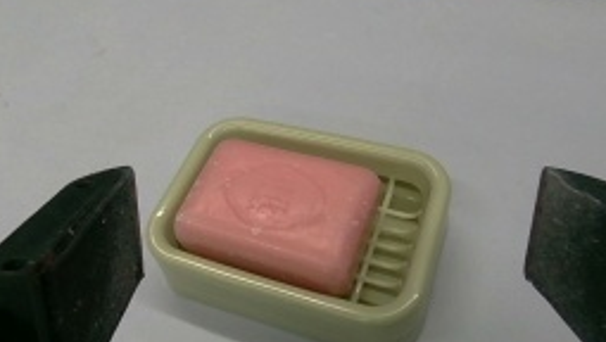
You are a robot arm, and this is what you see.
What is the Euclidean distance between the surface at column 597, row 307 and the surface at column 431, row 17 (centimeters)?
Roughly 28.1 centimeters in a straight line.
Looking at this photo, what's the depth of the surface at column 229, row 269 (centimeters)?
Maybe 20.7 centimeters.
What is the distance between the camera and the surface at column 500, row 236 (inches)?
Estimated at 9.3 inches.
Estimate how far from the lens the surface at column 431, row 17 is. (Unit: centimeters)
Its depth is about 33.5 centimeters.
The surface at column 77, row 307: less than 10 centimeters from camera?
Yes.
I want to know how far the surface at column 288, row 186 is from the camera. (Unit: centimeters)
Roughly 21.3 centimeters.
